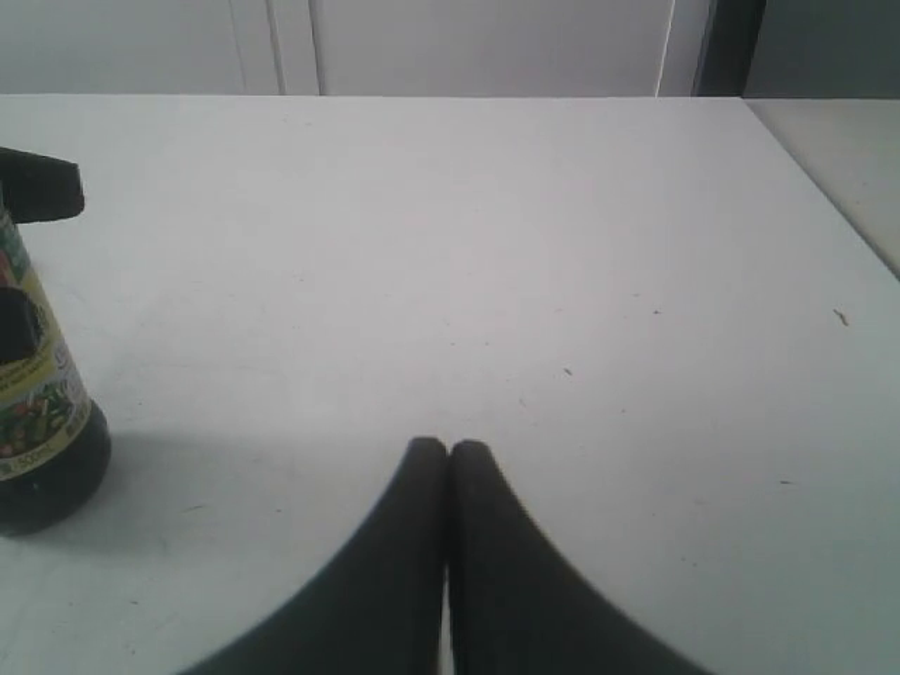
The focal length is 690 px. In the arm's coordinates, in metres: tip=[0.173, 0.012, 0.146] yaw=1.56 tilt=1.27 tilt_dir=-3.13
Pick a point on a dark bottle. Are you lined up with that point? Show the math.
Dark bottle: at (54, 435)
Going straight down, the gripper lands: below the picture
Offset right in the picture ≈ -0.159 m
Offset up in the picture ≈ 0.113 m
Picture right, in the arm's axes = (cos(yaw), sin(yaw)) = (cos(1.56), sin(1.56)) = (0.011, 1.000)
Picture up, in the arm's axes = (-sin(yaw), cos(yaw)) = (-1.000, 0.011)
Move = offset right * picture right + offset up * picture up = -0.159 * (0.011, 1.000) + 0.113 * (-1.000, 0.011) = (-0.115, -0.158) m
New position = tip + move = (0.173, 0.012) + (-0.115, -0.158) = (0.058, -0.146) m
Distance to move = sqrt((-0.115)^2 + (-0.158)^2) = 0.195 m
Lined up (within 0.02 m)? 0.195 >= 0.02, so no
